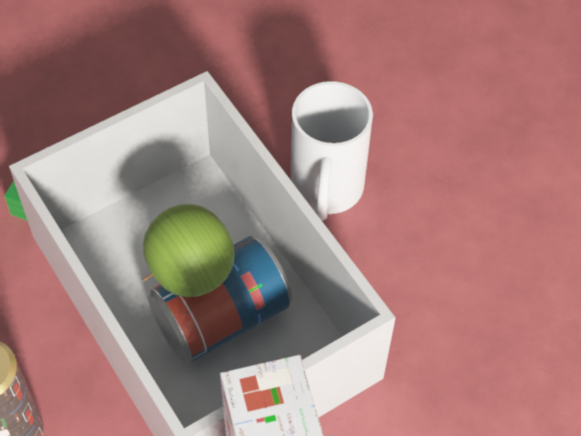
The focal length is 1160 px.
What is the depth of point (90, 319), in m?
1.01
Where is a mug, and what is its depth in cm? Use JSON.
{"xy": [325, 161], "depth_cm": 104.2}
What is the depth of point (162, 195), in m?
1.13
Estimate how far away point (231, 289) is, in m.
1.00
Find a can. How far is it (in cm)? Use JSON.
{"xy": [224, 305], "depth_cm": 99.6}
